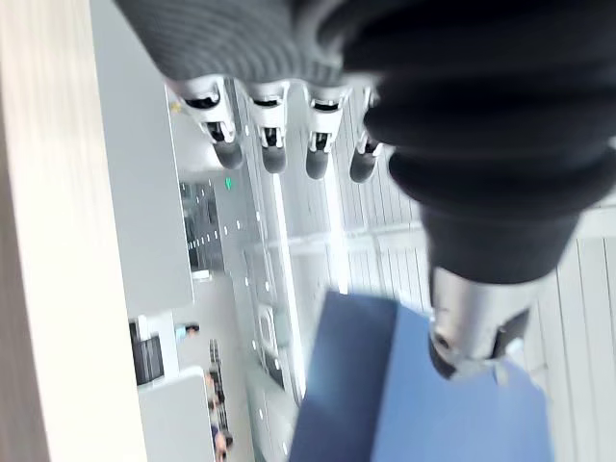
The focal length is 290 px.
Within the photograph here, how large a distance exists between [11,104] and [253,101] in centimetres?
13.0

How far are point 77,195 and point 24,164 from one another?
0.110 meters

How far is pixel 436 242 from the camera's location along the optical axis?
0.066 m

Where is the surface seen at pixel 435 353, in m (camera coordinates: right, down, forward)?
(0.042, 0.040, 0.100)

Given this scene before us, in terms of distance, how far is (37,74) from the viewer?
7.56 inches

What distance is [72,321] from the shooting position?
214 mm

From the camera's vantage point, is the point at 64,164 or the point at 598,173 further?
the point at 64,164

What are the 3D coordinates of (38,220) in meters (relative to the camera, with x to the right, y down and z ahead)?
(-0.167, -0.010, 0.174)

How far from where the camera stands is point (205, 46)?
6.5cm

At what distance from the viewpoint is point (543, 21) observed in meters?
0.037

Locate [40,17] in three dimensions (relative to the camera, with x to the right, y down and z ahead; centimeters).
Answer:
(-20.0, -16.1, 20.6)

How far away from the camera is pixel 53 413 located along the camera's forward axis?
16.1 centimetres

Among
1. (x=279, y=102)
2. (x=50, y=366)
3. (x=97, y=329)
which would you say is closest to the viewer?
(x=279, y=102)

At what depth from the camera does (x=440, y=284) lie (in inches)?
2.89

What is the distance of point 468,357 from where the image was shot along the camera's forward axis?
9.0cm

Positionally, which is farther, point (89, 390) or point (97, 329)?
point (97, 329)

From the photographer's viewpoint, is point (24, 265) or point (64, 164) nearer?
point (24, 265)

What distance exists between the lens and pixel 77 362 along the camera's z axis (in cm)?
21.4

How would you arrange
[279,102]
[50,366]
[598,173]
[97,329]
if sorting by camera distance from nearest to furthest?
[598,173]
[279,102]
[50,366]
[97,329]

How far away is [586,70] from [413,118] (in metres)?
0.023

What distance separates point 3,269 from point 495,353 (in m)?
0.219

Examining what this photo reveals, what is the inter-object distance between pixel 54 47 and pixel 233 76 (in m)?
0.272
